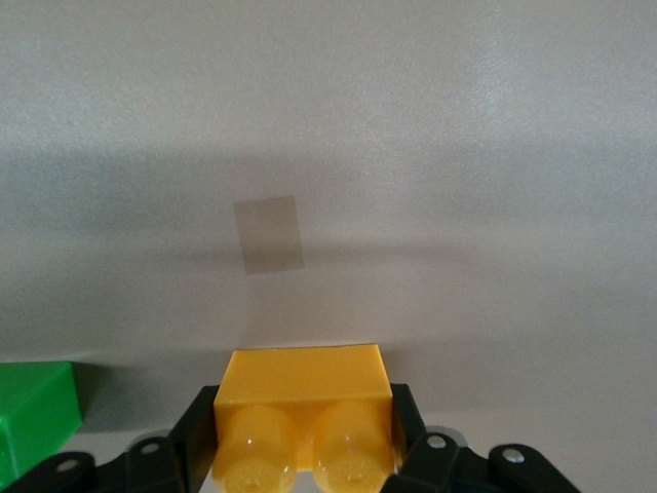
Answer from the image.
depth from camera for the green two-stud brick near (36, 416)
I need it in cm. Round it.
Answer: ~15 centimetres
How far do you reckon the spot at pixel (157, 74) is from the spot at pixel (198, 174)? I need it in cm. Round it.
Answer: ~4 centimetres
Tell me how far into the scene the yellow block near (304, 372) sits, measured from the camera. I need it in cm. Round it.
Answer: ~15 centimetres
Camera distance of the spot at pixel (198, 174)? I need it in cm. Round it.
Answer: ~15 centimetres
Tell me how far into the scene the spot at pixel (142, 99) sits, measured from the camera. I need it in cm. Round it.
Answer: ~15 centimetres
Give the depth of the spot at pixel (157, 74) relative to the camera. I need it in cm. Round it.
Answer: ~15 centimetres
Between the spot at pixel (243, 461) and the spot at pixel (344, 359), which is at greater depth?
Answer: The spot at pixel (344, 359)
What distance is the spot at pixel (315, 34) from the camera at? I need it in cm. Round it.
Answer: ~14 centimetres
